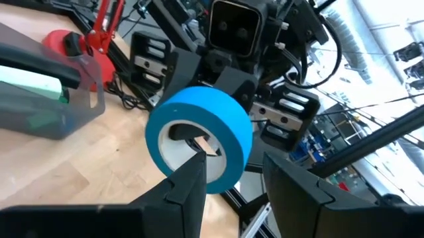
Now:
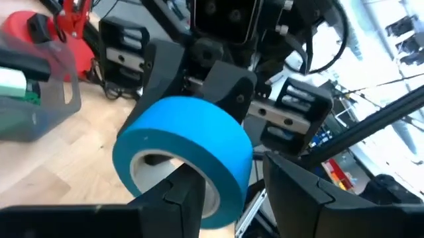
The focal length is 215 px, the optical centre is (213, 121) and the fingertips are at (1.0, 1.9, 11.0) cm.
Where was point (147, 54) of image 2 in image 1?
[170, 60]
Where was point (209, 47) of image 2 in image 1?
[220, 56]
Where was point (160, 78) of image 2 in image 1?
[181, 77]
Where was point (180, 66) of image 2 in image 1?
[197, 70]
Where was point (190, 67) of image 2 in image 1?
[203, 72]
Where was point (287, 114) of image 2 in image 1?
[283, 113]
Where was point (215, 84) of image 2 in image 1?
[225, 83]
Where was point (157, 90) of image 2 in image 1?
[179, 86]
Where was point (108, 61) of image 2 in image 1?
[135, 67]
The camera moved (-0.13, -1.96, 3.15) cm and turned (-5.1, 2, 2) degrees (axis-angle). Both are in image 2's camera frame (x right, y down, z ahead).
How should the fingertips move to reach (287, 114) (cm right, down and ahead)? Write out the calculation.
Same point in image 1: (283, 113)
Lens distortion: small
Corrected for the turn = (283, 113) rotated by (5.1, -2, -2) degrees = (275, 92)
Disparity in y = 92 - 114 = -22 px
Pixels from centre = 92 - 121 = -29 px
Depth = (focal length · move down - pixels from centre · move ahead) / disparity = (215 · (-1.96) - (-29) · 3.15) / (-22) = (-421.4 - (-91.35)) / (-22) = -330.05 / (-22) = 15.0 cm
Right of the camera = (x - centre x) · depth / focal length = (287 - 213) · 15.0 / 215 = 5.2 cm
Down from the camera = (y - centre y) · depth / focal length = (114 - 121) · 15.0 / 215 = -0.5 cm
Offset = (right, down, depth) - fingertips = (5.2, -0.5, 15.0) - (1.0, 1.9, 11.0) = (4.2, -2.4, 4.0) cm
Between the fingers? no
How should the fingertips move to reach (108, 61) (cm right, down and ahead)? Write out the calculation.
Same point in image 1: (135, 67)
Lens distortion: small
Corrected for the turn = (135, 67) rotated by (5.1, -2, -2) degrees = (122, 48)
Disparity in x = 122 - 108 = 14 px
Pixels from centre = 122 - 213 = -91 px
Depth = (focal length · move right - pixels from centre · move ahead) / disparity = (215 · (-0.13) - (-91) · 3.15) / 14 = (-27.95 - (-286.65)) / 14 = 258.7 / 14 = 18.5 cm
Right of the camera = (x - centre x) · depth / focal length = (108 - 213) · 18.5 / 215 = -9.0 cm
Down from the camera = (y - centre y) · depth / focal length = (61 - 121) · 18.5 / 215 = -5.2 cm
Offset = (right, down, depth) - fingertips = (-9.0, -5.2, 18.5) - (1.0, 1.9, 11.0) = (-10.0, -7.1, 7.5) cm
Between the fingers? no
